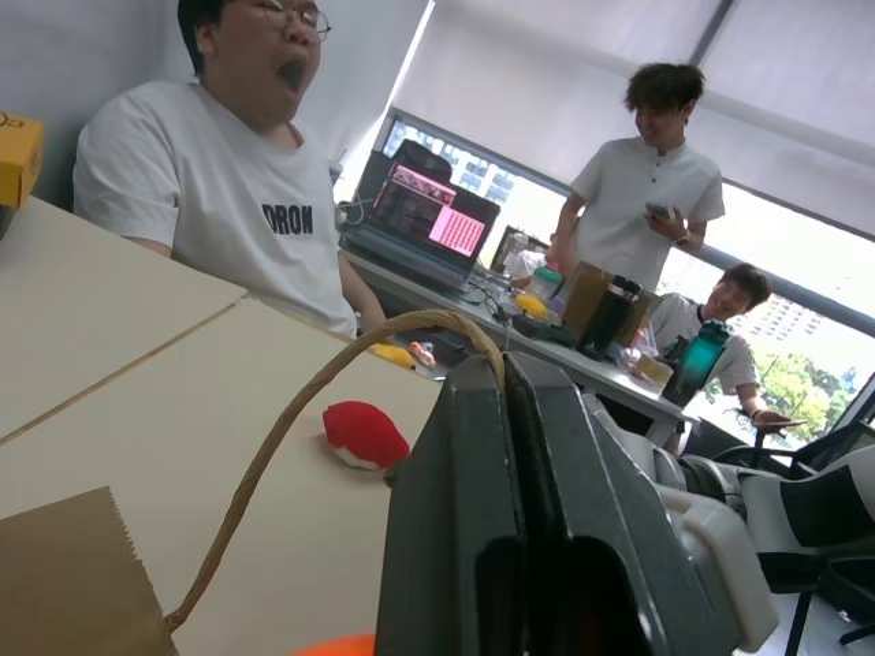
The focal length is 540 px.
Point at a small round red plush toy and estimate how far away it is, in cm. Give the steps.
Location: (362, 436)
Opposite edges: (341, 404), (385, 468)
Apparent span = sqrt((385 - 341)^2 + (468 - 404)^2) = 78 px
Actual span ≈ 6.6 cm
Distance = focal length * actual span / apparent span = 540 * 6.6 / 78 = 45.7 cm
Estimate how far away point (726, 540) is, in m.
0.162
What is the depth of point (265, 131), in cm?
93.7
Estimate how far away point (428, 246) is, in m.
1.412
